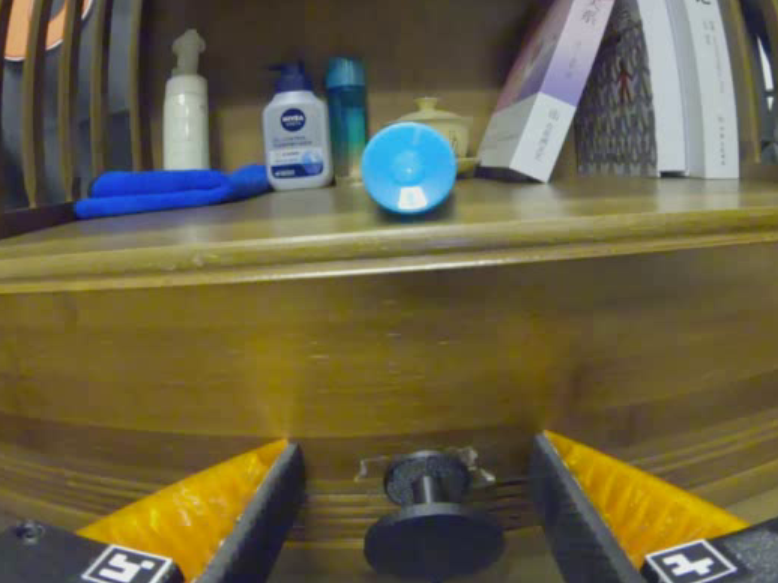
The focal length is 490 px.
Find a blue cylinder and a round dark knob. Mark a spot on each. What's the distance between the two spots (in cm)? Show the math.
Blue cylinder: at (409, 167), depth ~ 15.2 cm
Round dark knob: at (431, 528), depth ~ 9.9 cm
Gap across the image ~ 10.7 cm
Depth gap = 15.2 - 9.9 = 5.3 cm
Distance = sqrt(gap across the image**2 + depth gap**2) = sqrt(10.7**2 + 5.3**2) = 11.9 cm
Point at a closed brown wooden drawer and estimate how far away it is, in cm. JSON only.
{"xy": [401, 370], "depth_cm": 13.3}
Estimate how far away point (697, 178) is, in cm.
31.8
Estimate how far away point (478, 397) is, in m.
0.137
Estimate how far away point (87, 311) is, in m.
0.124
